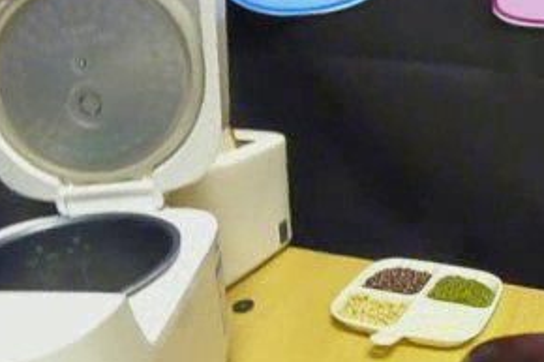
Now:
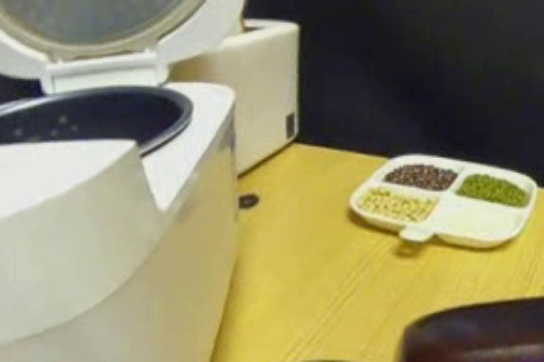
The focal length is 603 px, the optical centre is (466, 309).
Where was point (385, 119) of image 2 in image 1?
[371, 218]
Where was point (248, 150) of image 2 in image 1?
[242, 261]
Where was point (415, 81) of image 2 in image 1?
[394, 183]
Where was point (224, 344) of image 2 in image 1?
out of view
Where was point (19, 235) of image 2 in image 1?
out of view
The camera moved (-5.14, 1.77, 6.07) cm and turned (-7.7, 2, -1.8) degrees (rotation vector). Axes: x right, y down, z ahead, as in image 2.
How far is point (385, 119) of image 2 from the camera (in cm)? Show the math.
Match in image 1: (371, 218)
Lens distortion: too large to triangulate
Depth ≈ 72.3 cm
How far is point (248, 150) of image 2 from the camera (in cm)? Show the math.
Match in image 1: (242, 261)
Lens distortion: too large to triangulate
Depth ≈ 58.1 cm
